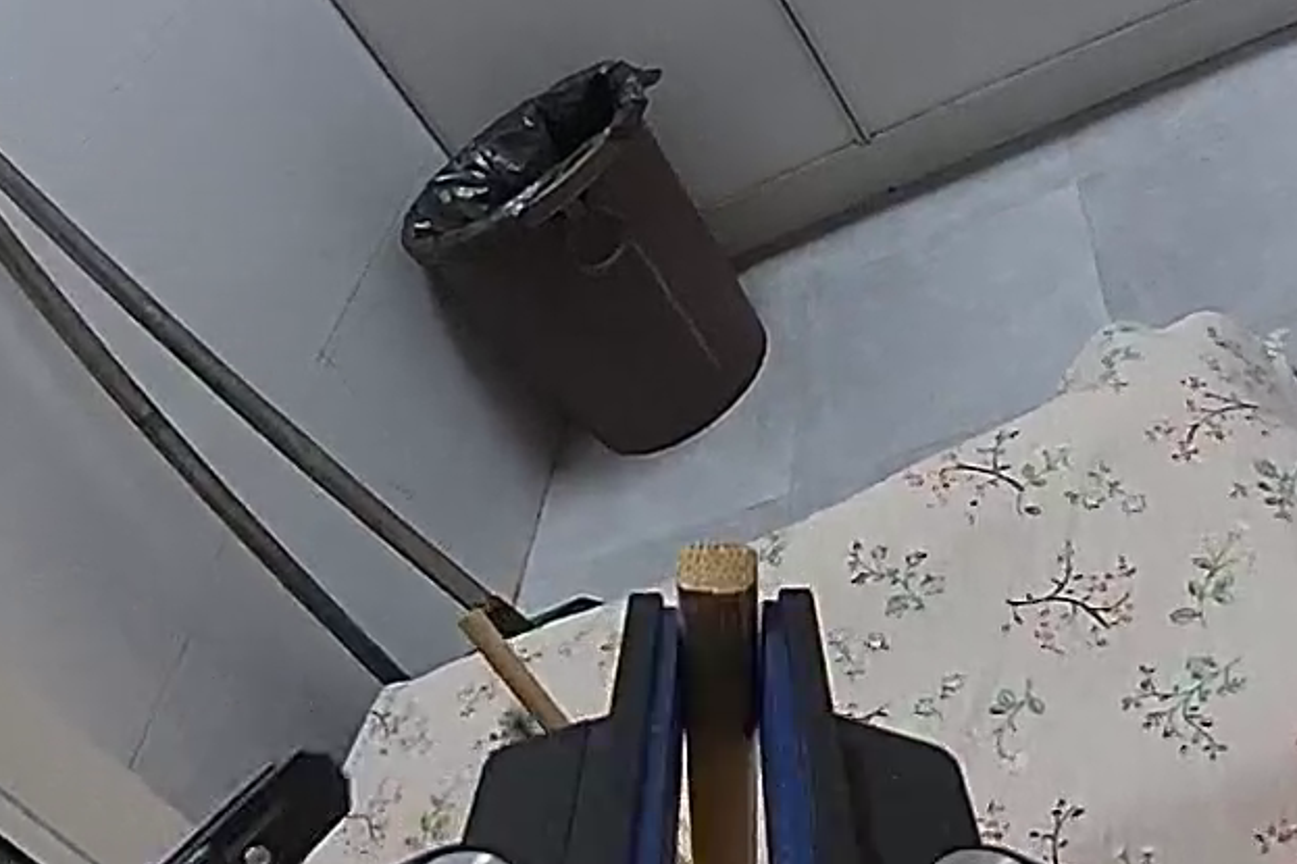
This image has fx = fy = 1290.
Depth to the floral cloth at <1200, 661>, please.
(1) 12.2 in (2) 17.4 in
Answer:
(2)
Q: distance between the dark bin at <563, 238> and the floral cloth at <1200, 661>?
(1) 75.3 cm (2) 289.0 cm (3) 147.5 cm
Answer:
(1)
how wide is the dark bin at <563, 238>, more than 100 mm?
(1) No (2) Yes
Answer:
(2)
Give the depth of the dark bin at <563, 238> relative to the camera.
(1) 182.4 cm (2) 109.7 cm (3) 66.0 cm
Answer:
(2)
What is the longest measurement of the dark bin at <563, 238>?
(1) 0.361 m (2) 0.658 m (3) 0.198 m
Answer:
(1)
